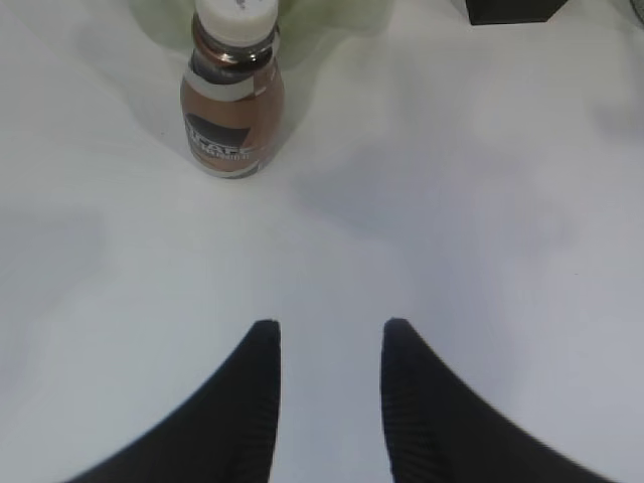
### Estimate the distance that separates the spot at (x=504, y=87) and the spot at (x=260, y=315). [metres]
0.265 m

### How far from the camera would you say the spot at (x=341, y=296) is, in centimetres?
34.2 cm

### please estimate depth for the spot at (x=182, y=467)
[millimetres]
64 mm

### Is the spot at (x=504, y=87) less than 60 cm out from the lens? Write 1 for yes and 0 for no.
1

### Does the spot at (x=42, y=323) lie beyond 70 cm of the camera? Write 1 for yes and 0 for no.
0

